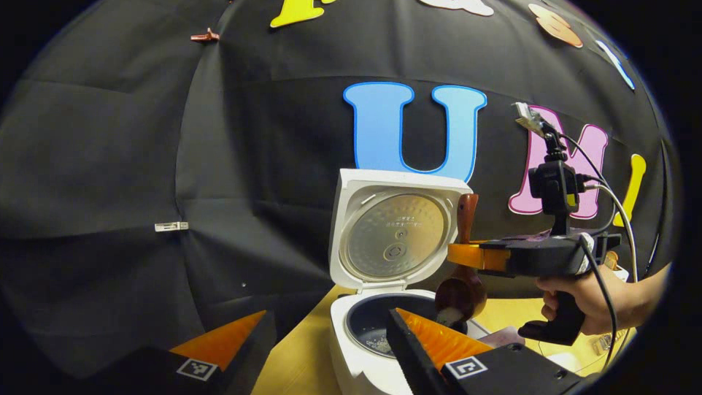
Operator: please estimate depth for the spot at (216, 269)
Use centimeters. Leave out the unit.
Robot: 59.4
Operator: Find the distance between the spot at (151, 187) and the camera. Use centimeters. Leave out the unit.
Robot: 43.9
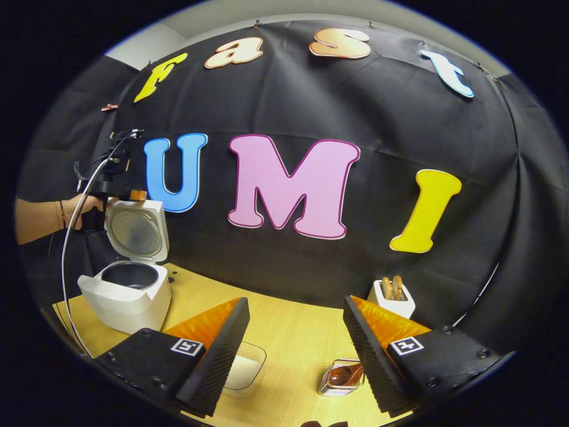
Operator: please estimate depth for the spot at (229, 231)
Use centimeters. Leave out the unit.
Robot: 60.4
Operator: Find the distance between the spot at (374, 271) and the camera. Use centimeters. Leave out the unit.
Robot: 55.0
